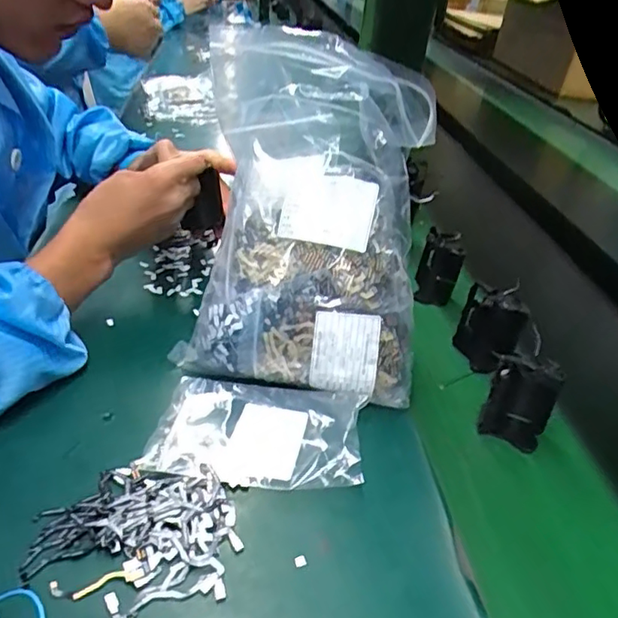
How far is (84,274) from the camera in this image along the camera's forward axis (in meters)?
0.493

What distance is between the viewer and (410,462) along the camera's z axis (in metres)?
0.410

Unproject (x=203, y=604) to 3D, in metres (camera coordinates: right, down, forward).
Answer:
(-0.058, 0.162, 0.313)

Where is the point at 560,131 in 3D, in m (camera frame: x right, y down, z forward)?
(0.550, -0.389, 1.248)

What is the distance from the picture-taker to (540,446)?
17.40 inches

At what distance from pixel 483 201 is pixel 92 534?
2.653ft

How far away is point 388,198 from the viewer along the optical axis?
425mm

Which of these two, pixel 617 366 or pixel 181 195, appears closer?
pixel 181 195

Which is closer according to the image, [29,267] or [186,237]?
[29,267]

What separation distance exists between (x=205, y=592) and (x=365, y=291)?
0.720ft

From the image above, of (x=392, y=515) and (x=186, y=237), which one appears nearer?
(x=392, y=515)

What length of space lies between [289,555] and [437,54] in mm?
1707

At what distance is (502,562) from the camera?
0.352 meters

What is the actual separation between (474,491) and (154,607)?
223mm

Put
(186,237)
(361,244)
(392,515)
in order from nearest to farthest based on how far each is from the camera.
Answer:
1. (392,515)
2. (361,244)
3. (186,237)

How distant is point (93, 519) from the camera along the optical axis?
348 mm

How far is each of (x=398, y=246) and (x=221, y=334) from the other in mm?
155

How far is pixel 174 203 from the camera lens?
48.2 centimetres

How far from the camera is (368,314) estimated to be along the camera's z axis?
418mm

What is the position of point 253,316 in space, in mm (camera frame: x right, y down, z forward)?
(-41, 5, 421)

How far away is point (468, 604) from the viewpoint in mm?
322

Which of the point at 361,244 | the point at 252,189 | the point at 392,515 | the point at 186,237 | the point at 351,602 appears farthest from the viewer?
the point at 186,237

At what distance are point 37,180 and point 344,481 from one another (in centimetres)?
45.9
